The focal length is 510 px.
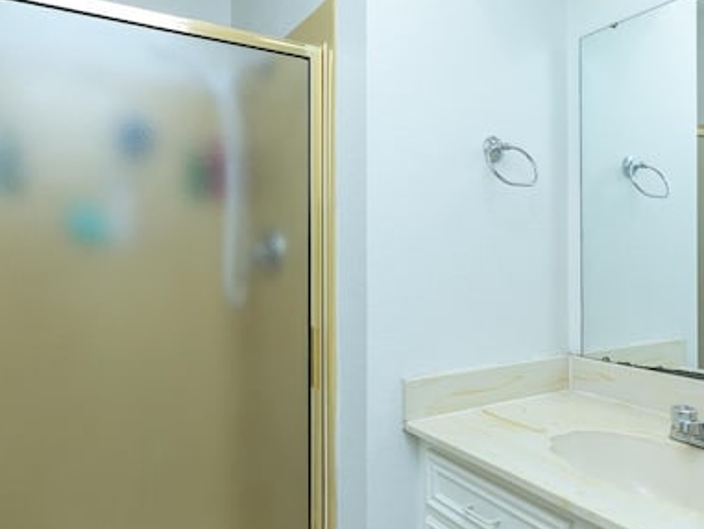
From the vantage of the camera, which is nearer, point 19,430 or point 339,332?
point 19,430

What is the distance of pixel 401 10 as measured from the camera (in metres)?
1.27

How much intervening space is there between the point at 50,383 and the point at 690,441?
140cm

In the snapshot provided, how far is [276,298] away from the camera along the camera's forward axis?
4.36ft

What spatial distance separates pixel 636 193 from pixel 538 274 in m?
0.37

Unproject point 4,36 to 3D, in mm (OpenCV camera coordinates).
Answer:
(-706, -464, 1021)

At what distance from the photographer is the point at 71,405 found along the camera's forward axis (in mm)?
1094

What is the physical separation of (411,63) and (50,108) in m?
0.84

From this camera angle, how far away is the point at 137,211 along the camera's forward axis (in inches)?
45.2

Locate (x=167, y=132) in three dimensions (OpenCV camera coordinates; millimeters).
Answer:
(-429, -308, 1174)

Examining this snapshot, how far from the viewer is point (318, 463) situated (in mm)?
1366

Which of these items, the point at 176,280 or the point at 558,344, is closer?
the point at 176,280

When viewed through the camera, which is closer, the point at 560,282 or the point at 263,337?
the point at 263,337

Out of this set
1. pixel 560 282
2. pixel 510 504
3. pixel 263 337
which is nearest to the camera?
pixel 510 504

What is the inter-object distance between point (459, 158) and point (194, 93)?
0.70 meters

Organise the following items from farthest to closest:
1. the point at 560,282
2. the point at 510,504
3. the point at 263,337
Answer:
the point at 560,282 > the point at 263,337 > the point at 510,504

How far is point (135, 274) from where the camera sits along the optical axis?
1.15 meters

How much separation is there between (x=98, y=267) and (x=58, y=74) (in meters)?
0.42

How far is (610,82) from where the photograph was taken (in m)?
1.52

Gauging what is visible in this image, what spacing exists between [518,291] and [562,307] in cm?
21

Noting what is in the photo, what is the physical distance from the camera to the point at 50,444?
1076mm

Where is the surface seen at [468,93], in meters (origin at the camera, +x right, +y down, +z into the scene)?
(0.32, -0.47, 1.39)

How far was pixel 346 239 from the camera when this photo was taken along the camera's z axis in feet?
4.34
